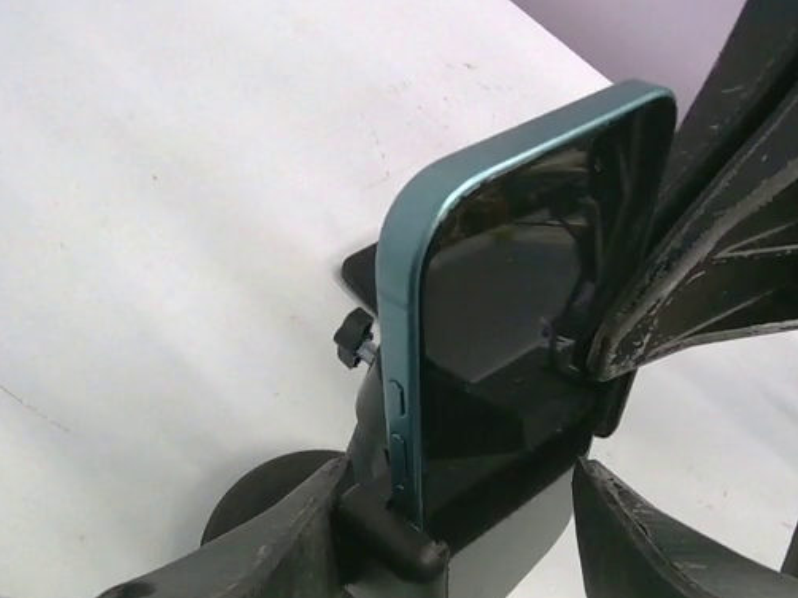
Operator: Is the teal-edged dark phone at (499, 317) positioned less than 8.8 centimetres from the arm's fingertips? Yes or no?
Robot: yes
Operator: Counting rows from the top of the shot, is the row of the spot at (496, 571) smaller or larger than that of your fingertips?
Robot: larger
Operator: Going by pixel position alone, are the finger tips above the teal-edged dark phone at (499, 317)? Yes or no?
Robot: no
